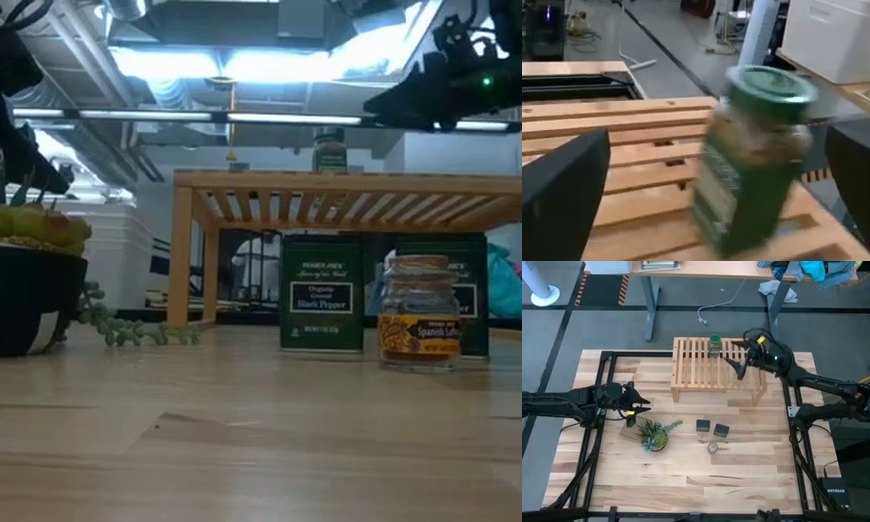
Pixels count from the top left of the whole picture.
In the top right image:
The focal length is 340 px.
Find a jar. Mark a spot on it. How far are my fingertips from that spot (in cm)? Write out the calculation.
Where the fingertips would meet: pixel (718, 146), depth ≈ 10.9 cm
Jar: pixel (755, 160), depth ≈ 16.9 cm
Ahead = object depth − fingertip depth = 16.9 − 10.9 = 6.0 cm
Right of the fingertips ≈ 2.4 cm
Down from the fingertips ≈ 1.8 cm
Total distance = √(ahead² + right² + down²) = √(6.0² + 2.4² + 1.8²) = 6.7 cm
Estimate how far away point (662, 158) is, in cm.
27.4
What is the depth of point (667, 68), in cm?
265.4
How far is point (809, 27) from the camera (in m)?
1.021
